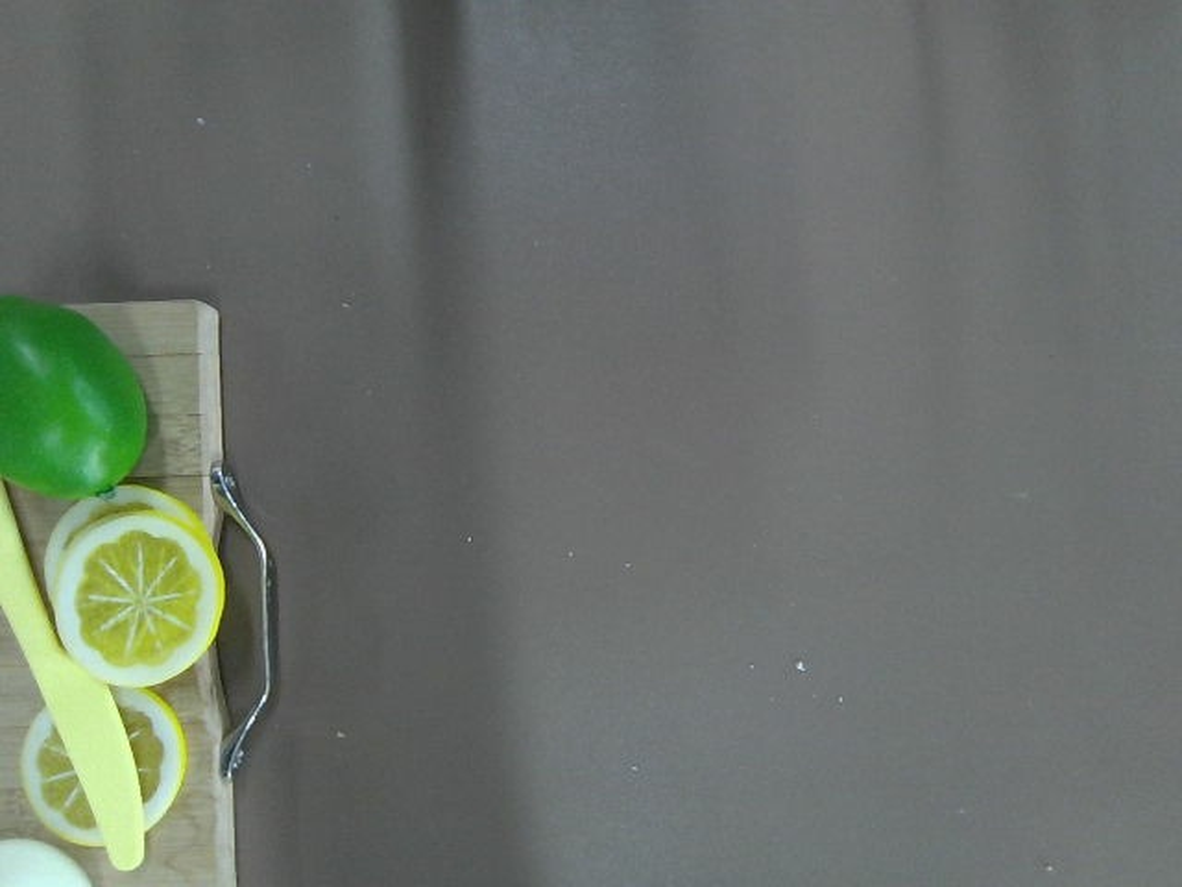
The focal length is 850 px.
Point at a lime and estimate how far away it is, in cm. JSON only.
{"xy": [65, 396], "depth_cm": 27.0}
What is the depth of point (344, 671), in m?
0.328
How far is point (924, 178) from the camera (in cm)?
33.5
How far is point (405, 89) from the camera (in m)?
0.335
